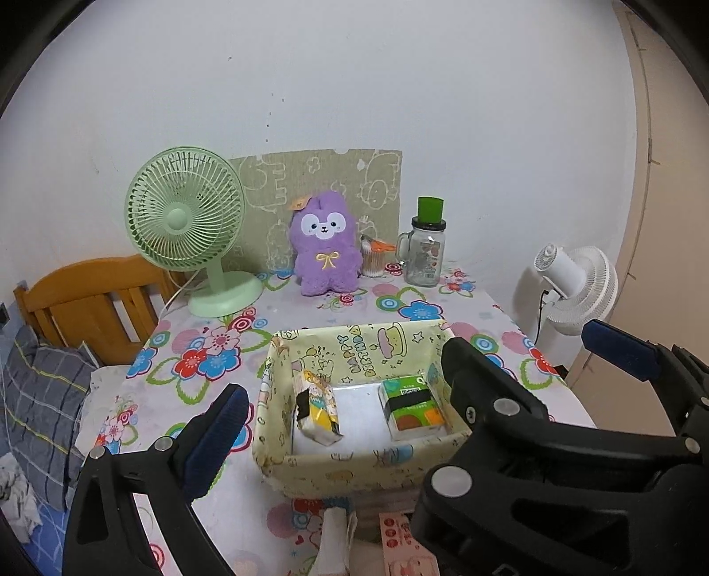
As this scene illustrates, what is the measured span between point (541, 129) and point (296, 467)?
2.999 feet

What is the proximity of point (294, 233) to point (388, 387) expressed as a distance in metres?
0.374

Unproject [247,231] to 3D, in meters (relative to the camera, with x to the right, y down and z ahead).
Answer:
(-0.254, -0.181, 0.580)

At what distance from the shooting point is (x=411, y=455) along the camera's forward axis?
16.9 centimetres

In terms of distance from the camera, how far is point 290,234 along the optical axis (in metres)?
0.538

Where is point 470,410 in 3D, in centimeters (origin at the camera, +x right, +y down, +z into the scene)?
(3.1, 2.8, 6.7)

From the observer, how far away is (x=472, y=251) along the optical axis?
700 millimetres

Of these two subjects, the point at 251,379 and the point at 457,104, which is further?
the point at 457,104

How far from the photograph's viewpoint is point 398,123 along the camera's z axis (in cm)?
49.9

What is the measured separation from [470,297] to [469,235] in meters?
0.238

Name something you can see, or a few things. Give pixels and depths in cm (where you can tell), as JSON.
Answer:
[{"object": "yellow cartoon tissue pack", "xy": [317, 410], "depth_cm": 24.6}, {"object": "pink printed packet", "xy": [399, 545]}, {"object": "purple plush toy", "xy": [325, 248], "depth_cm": 51.0}, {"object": "glass mug jar", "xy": [423, 257]}, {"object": "fabric storage box", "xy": [355, 470], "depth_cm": 16.6}, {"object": "cotton swab jar", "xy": [372, 262], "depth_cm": 58.4}]

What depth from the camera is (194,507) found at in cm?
18.6

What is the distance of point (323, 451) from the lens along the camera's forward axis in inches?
10.06

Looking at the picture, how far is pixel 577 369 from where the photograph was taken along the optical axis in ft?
3.422

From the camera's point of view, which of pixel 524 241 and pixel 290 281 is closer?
pixel 290 281

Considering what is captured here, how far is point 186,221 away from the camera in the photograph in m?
0.335

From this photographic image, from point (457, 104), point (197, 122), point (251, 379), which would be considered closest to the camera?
point (251, 379)

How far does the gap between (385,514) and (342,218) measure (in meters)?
0.505
